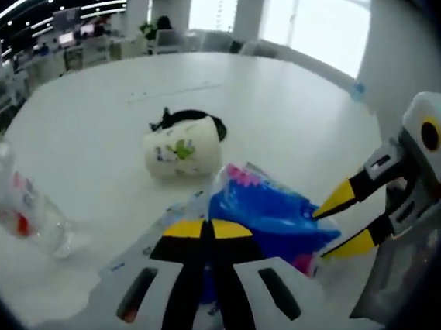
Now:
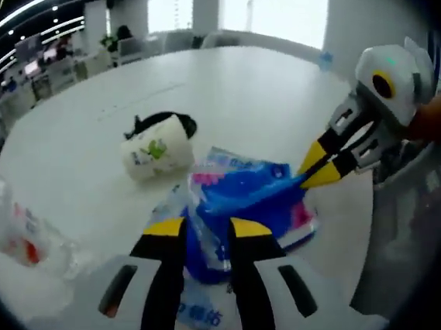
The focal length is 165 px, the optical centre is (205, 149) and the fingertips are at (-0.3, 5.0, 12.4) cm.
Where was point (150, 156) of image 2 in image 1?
[175, 156]
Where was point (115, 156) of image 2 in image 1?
[136, 146]
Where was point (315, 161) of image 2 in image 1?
[341, 201]
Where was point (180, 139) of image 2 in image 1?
[211, 145]
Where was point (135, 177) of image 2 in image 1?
[154, 173]
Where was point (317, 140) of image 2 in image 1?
[348, 179]
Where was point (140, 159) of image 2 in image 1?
[164, 156]
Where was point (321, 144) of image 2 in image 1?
[351, 185]
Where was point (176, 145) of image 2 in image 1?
[205, 150]
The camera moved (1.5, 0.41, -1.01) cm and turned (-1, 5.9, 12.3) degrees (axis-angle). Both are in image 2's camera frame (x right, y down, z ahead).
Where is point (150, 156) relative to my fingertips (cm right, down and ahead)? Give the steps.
Match in image 1: (175, 156)
Lens distortion: too large to triangulate
Estimated depth ≈ 18.1 cm
Right of the camera ≈ -6.3 cm
Down from the camera ≈ 0.8 cm
Offset = (right, down, depth) - fingertips = (-6.3, 0.8, 18.1) - (-0.3, 5.0, 12.4) = (-6.0, -4.2, 5.7) cm
Between the fingers? no
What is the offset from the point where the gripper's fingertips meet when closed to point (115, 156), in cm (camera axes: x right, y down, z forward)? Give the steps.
Match in image 1: (136, 146)
Lens distortion: too large to triangulate
Estimated depth ≈ 24.6 cm
Right of the camera ≈ -15.2 cm
Down from the camera ≈ 1.0 cm
Offset = (right, down, depth) - fingertips = (-15.2, 1.0, 24.6) - (-0.3, 5.0, 12.4) = (-14.9, -4.0, 12.2) cm
Between the fingers? no
